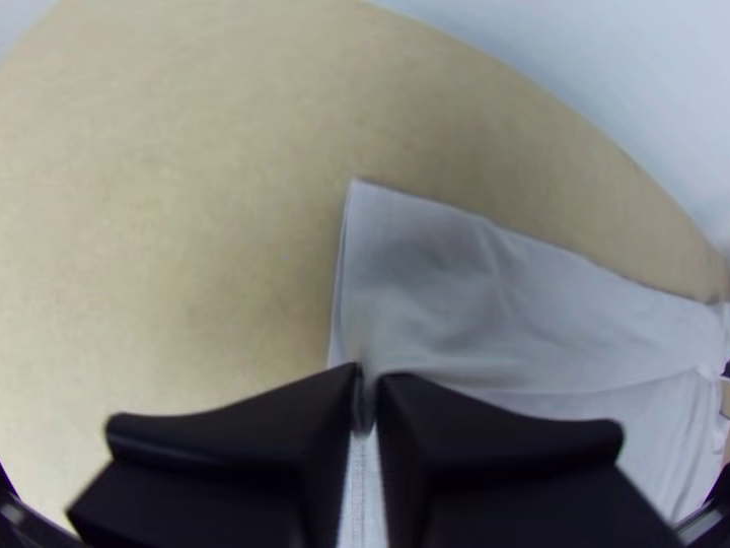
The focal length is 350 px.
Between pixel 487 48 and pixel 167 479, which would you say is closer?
pixel 167 479

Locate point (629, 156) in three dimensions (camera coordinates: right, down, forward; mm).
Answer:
(308, -138, 306)

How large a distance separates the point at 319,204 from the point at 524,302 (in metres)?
0.124

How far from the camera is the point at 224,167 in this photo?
0.148 m

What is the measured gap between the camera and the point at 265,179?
153 millimetres

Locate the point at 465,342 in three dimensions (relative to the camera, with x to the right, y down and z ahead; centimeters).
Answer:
(5.0, 3.4, 16.6)

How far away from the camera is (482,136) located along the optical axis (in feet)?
0.688

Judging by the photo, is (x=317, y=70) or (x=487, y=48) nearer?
(x=317, y=70)

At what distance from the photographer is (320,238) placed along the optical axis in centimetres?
15.5

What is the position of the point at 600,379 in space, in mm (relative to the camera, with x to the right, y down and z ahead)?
(165, 73, 197)

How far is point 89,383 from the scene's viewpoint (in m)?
0.106

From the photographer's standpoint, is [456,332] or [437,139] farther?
[437,139]

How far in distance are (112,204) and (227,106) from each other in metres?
0.076

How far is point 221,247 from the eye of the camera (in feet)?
0.457

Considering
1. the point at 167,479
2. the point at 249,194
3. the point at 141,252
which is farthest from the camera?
the point at 249,194

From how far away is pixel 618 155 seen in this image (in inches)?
11.53

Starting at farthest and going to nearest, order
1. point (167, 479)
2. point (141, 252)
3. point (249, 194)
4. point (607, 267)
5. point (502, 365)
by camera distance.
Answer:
point (607, 267) > point (502, 365) > point (249, 194) > point (141, 252) > point (167, 479)

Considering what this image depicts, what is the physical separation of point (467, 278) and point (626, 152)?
0.319 meters

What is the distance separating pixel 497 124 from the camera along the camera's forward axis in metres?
0.220

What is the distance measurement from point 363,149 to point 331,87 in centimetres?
4.6

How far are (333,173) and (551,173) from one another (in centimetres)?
16.9

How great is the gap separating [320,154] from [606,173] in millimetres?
276

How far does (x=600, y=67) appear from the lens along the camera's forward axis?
9.41 inches
